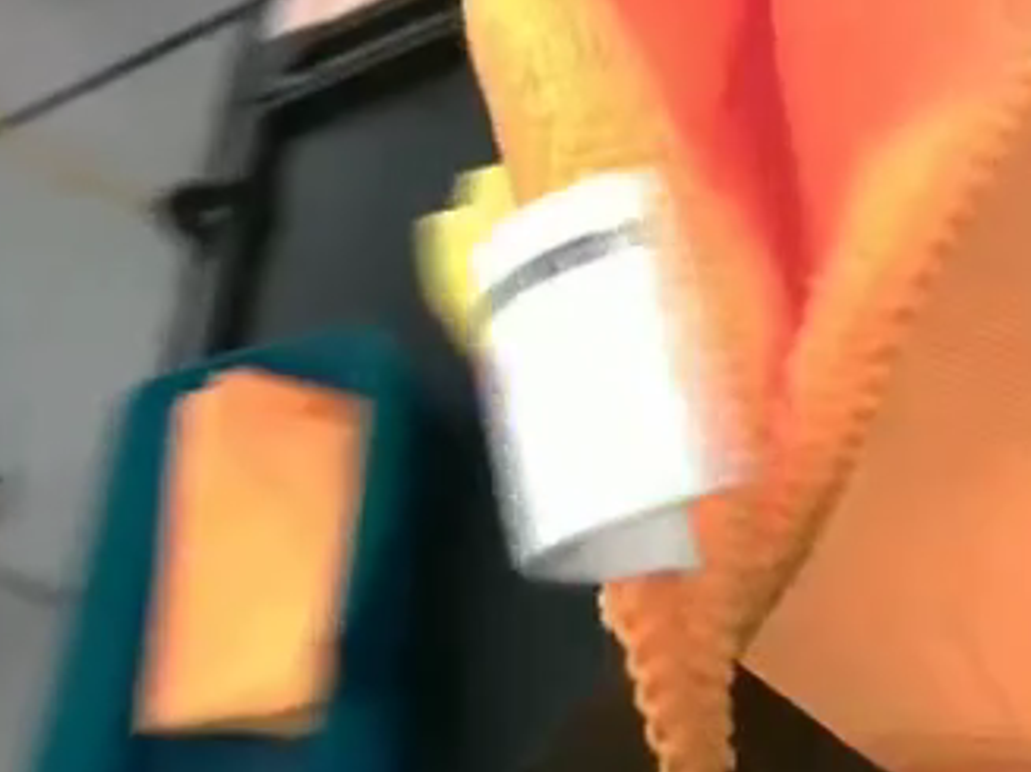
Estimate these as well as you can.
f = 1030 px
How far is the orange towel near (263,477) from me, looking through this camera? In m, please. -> 0.534 m.
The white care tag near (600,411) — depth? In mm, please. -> 83 mm.
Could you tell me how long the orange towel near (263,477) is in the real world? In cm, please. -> 18.8 cm.
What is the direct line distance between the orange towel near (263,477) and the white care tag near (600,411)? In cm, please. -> 48.1 cm.
